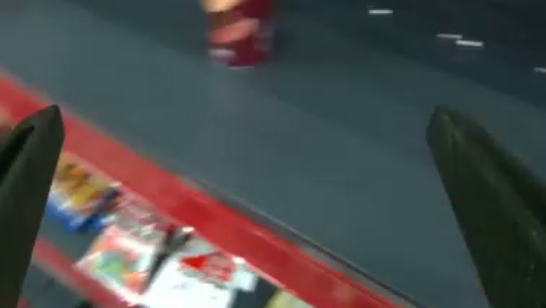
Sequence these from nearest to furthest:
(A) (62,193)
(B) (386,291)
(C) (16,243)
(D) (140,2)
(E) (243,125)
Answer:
(C) (16,243)
(B) (386,291)
(E) (243,125)
(D) (140,2)
(A) (62,193)

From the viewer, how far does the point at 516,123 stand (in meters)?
0.488

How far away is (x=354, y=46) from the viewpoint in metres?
0.534

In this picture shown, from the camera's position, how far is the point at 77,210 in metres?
0.781

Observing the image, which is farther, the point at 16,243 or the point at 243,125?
the point at 243,125

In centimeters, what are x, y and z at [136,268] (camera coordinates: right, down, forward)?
(-22.0, 18.4, 75.1)

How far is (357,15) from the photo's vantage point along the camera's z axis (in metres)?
0.555

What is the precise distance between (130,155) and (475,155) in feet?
1.104

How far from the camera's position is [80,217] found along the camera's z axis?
78.0 cm

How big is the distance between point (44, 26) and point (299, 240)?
372 mm

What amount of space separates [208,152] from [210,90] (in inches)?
3.24

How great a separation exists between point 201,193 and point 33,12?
1.062 ft

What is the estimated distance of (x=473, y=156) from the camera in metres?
0.111

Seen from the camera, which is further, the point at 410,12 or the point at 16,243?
the point at 410,12

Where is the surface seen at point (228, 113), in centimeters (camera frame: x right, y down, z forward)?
(-4.2, -3.8, 45.0)

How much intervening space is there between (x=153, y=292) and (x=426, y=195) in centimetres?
49.2

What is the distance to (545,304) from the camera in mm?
87

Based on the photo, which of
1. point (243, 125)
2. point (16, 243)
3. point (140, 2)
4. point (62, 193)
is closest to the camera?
point (16, 243)

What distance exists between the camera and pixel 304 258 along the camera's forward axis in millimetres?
362

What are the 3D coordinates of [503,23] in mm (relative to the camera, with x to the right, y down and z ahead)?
(220, -127, 491)

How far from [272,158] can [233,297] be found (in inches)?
16.00

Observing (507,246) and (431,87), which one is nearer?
(507,246)

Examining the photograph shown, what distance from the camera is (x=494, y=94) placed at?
508 mm
